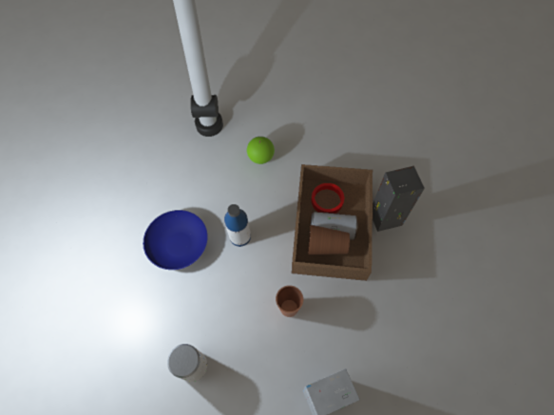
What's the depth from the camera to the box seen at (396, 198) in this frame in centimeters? 102.3 cm.
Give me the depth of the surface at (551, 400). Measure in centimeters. 100.1 cm.
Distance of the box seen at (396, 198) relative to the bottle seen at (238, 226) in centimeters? 39.2 cm.
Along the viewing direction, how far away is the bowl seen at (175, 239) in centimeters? 119.5 cm.
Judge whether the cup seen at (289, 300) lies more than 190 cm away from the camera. No.
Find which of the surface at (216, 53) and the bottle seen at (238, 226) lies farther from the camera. The surface at (216, 53).
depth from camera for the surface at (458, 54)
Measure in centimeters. 148.9 cm.
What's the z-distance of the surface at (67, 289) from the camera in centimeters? 114.0 cm.
